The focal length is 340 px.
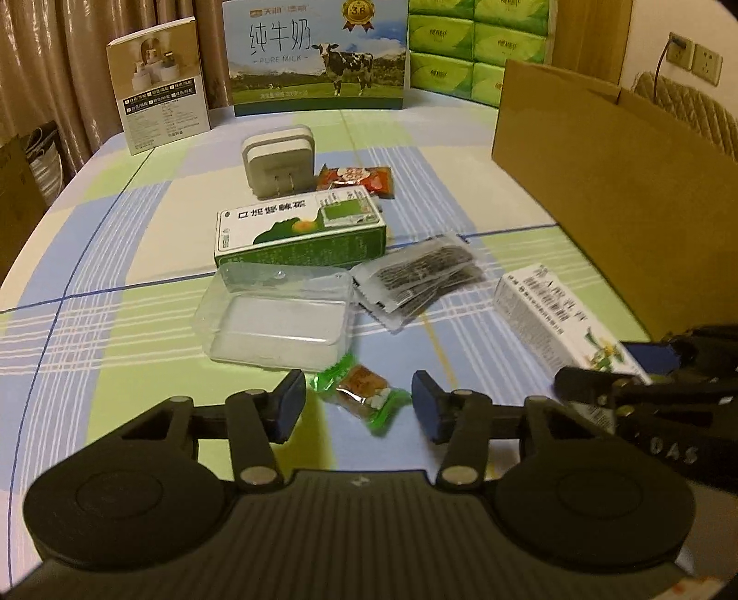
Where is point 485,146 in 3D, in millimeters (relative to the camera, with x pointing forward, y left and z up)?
(398, -161, 192)

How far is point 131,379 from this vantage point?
17.3cm

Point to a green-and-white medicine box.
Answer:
(299, 228)

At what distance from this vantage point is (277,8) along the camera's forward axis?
1.157ft

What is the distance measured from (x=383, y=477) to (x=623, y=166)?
0.259 metres

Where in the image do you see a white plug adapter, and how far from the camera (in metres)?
[276,159], 0.265 metres

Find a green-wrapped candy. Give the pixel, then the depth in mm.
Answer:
[362,393], 159 mm

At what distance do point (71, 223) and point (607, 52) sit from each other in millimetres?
1156

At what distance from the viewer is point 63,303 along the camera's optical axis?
21.1cm

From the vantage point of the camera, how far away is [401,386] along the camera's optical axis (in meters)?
0.177

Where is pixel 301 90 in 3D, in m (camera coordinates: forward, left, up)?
(0.453, 0.089, 0.309)

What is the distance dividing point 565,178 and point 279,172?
0.252 meters

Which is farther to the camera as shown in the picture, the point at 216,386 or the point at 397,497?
the point at 216,386

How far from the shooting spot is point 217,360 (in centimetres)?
18.6

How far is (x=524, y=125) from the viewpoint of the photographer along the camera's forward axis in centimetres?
29.0

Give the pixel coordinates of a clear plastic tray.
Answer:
(276,319)

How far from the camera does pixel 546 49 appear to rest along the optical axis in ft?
1.297

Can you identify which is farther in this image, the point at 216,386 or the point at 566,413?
the point at 216,386

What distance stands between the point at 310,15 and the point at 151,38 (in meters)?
0.225

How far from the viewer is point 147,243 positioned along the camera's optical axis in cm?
26.1

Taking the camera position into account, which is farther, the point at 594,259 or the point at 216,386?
the point at 594,259

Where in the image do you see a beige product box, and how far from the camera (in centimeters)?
[159,111], 37.8 centimeters

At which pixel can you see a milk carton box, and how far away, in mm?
(315, 56), 414 mm
